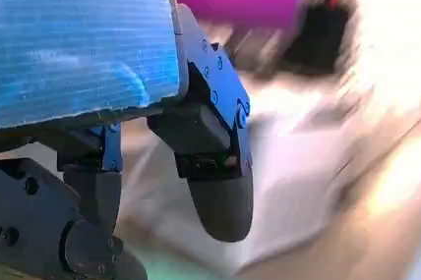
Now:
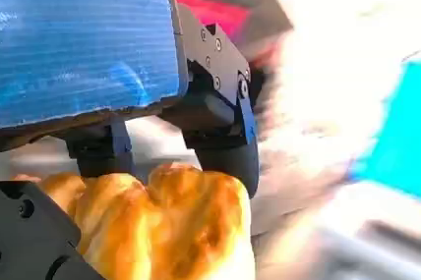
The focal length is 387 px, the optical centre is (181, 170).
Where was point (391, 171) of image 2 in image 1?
out of view
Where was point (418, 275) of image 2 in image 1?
out of view
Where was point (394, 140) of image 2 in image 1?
out of view
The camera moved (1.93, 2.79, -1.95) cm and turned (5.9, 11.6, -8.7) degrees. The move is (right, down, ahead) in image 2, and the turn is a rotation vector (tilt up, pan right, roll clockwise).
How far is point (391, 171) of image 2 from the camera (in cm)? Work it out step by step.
Match in image 1: out of view, so can't triangulate
Depth ≈ 99.0 cm
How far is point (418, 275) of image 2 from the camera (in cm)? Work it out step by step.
Match in image 1: out of view, so can't triangulate
Depth ≈ 80.8 cm
